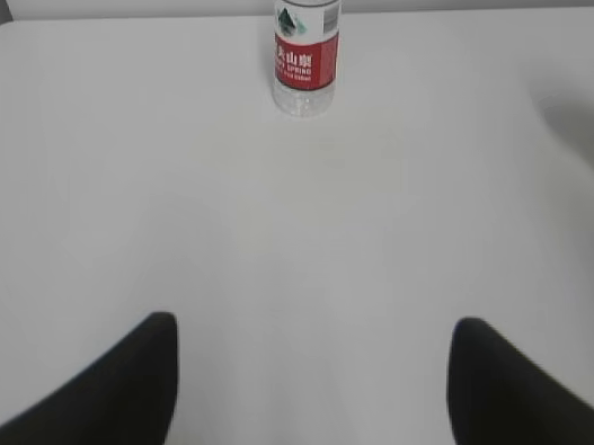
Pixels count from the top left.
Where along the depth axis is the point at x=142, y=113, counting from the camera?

Somewhere near 0.560 metres.

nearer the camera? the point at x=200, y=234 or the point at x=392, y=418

That would be the point at x=392, y=418.

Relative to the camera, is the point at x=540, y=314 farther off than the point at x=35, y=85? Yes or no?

no

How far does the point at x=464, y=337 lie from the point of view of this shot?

Close to 0.110 metres.

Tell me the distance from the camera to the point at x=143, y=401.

I'd estimate 0.100 metres.

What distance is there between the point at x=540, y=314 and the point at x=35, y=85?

Just about 0.532 metres.

